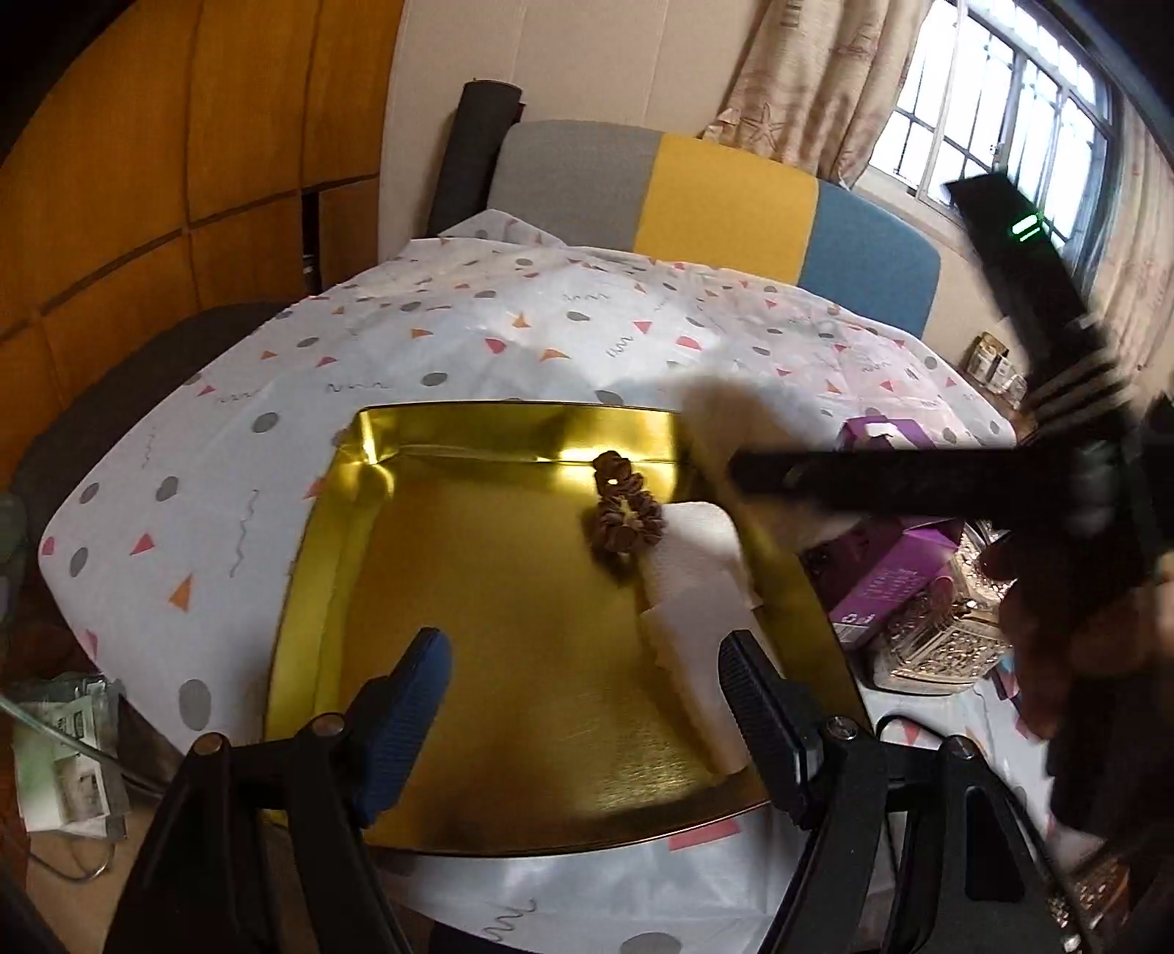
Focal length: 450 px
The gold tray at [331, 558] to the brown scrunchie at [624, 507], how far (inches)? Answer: approximately 7.5 in
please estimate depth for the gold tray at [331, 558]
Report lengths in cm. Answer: approximately 24.3 cm
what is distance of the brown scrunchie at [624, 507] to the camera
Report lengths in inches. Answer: approximately 11.5 in
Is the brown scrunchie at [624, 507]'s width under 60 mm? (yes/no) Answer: yes
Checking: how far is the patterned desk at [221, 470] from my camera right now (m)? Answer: approximately 0.297 m
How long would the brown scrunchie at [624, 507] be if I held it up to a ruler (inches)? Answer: approximately 2.4 in
